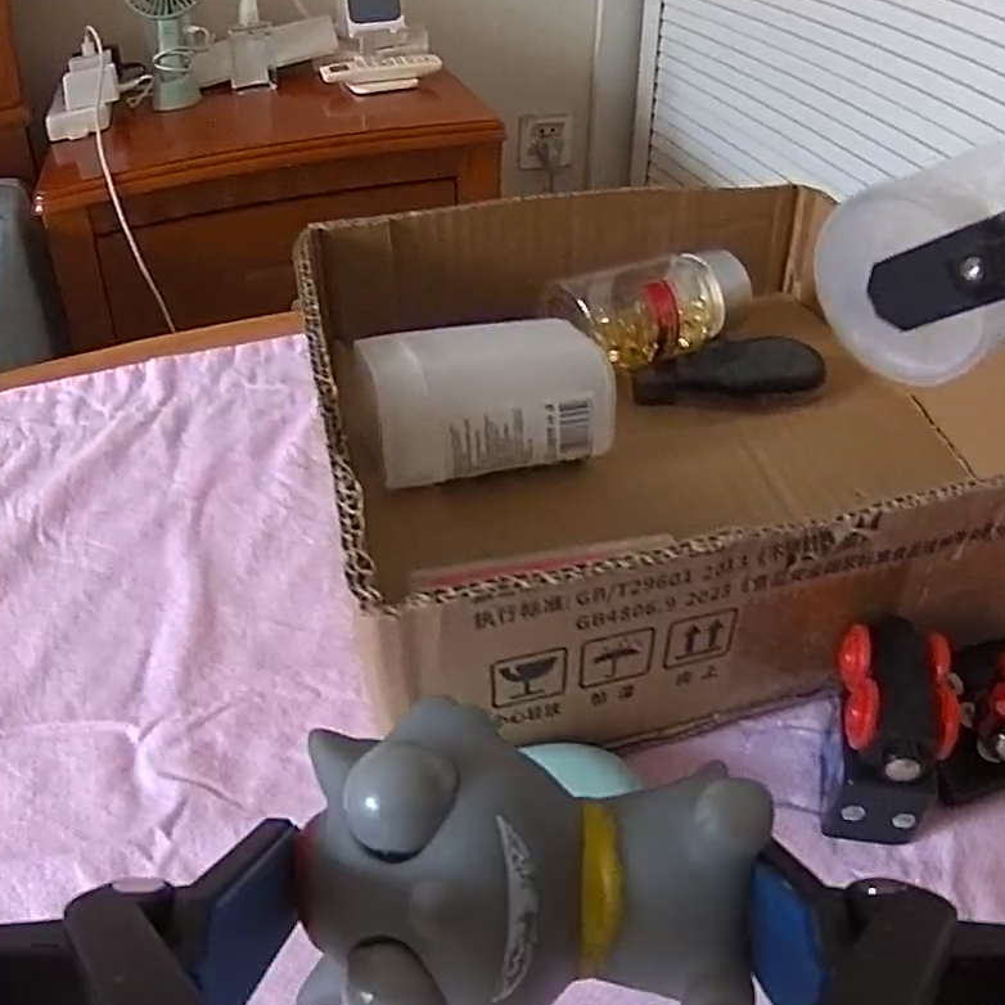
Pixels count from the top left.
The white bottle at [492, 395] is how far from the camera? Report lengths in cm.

About 31.5cm.

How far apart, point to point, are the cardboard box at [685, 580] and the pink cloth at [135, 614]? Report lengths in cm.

Somewhere around 19.5cm.

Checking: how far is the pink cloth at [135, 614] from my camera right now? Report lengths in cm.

Estimated at 32.1cm.

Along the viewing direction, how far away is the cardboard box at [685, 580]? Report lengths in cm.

Roughly 23.6cm from the viewpoint.

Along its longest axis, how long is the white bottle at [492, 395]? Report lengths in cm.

I'd put the white bottle at [492, 395] at 8.5cm.

